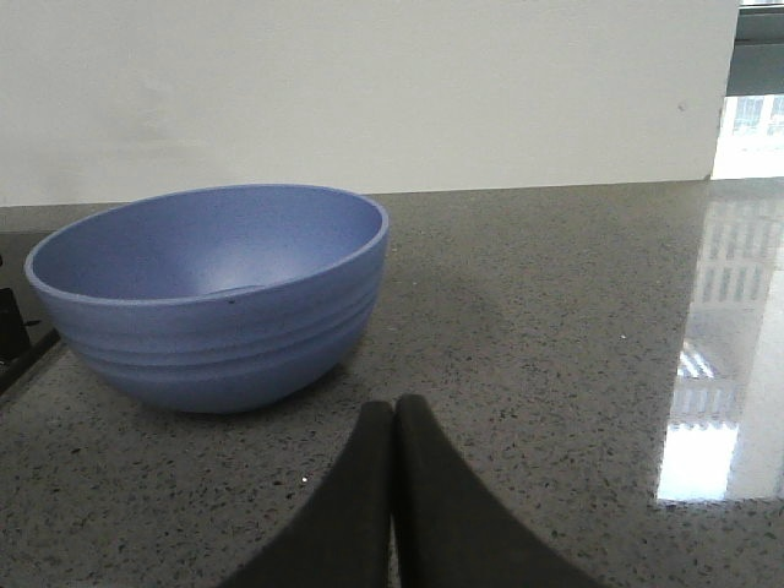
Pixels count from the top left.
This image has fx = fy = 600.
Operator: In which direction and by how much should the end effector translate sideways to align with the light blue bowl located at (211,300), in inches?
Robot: About 2.4in to the left, I think.
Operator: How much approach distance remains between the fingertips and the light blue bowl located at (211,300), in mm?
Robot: It's 85mm.
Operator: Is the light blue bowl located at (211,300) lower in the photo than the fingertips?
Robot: No.
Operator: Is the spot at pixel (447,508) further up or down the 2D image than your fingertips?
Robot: In the 2D image, the spot at pixel (447,508) appears further down.
